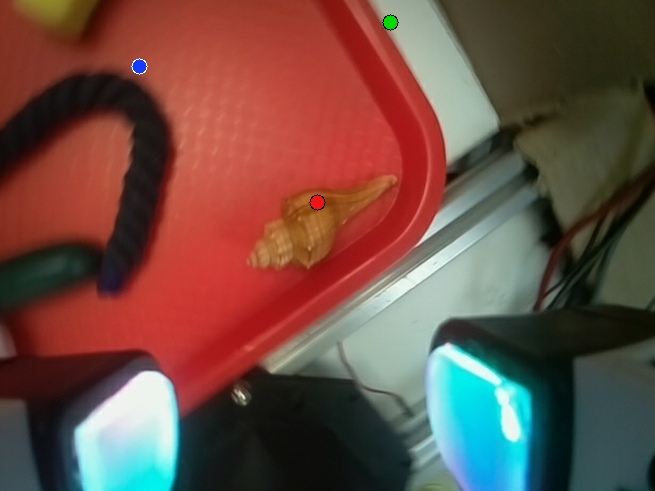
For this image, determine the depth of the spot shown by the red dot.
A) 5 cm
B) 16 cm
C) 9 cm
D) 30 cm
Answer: B
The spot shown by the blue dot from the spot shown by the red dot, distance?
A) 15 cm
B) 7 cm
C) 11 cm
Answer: C
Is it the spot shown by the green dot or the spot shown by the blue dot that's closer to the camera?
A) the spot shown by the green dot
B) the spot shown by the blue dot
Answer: B
